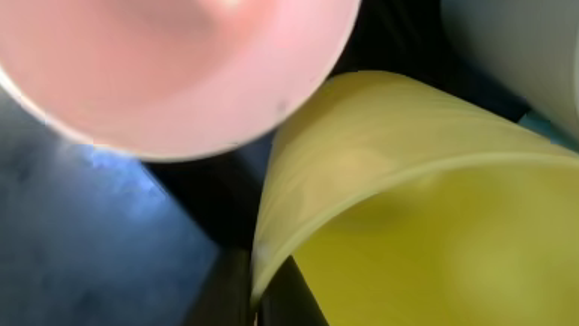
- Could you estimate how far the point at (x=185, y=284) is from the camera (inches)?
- Approximately 8.5 inches.
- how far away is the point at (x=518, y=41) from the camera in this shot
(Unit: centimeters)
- Approximately 13.8 centimeters.
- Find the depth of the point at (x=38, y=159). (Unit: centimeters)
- Approximately 18.0 centimeters.
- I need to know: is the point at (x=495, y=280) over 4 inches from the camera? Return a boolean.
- True
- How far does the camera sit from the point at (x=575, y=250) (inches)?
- Approximately 4.4 inches.
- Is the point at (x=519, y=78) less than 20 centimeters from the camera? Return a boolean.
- True
